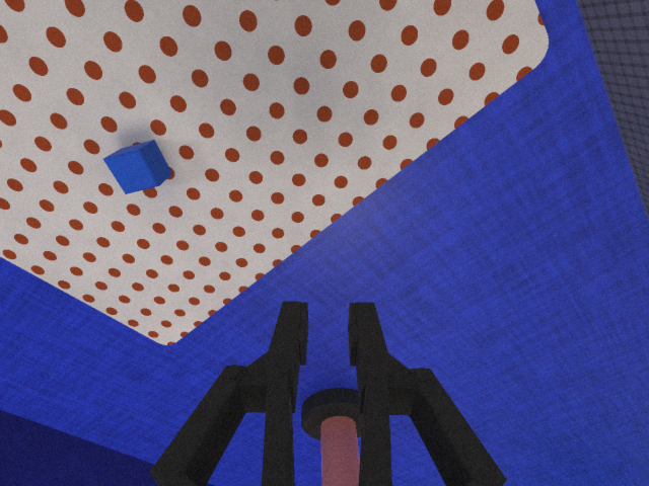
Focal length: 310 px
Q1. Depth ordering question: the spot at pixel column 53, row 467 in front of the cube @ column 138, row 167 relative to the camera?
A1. No.

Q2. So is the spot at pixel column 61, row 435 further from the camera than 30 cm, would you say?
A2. Yes.

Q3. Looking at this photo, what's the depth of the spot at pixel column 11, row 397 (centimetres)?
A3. Looks like 36.2 cm.

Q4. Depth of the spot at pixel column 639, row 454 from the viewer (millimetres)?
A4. It's 506 mm away.

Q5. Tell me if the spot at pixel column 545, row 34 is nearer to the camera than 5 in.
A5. No.

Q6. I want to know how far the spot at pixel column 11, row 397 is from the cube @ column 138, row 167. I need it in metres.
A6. It's about 0.372 m.

